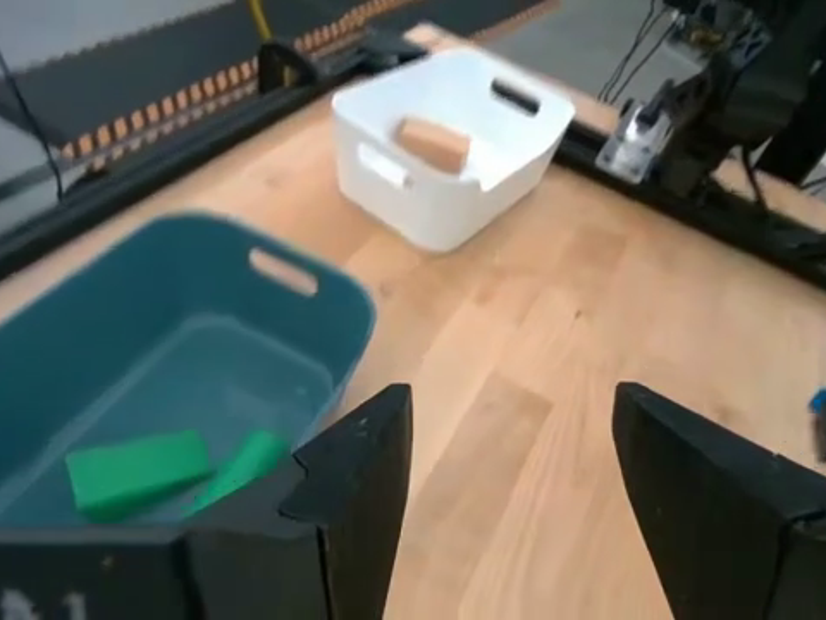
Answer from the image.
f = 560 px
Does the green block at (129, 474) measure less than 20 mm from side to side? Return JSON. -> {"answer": false}
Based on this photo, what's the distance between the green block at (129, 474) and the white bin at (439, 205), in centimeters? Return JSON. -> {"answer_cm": 25.9}
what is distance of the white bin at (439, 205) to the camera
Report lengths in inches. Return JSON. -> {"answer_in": 16.3}
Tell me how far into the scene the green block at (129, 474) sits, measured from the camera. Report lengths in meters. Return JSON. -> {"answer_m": 0.275}
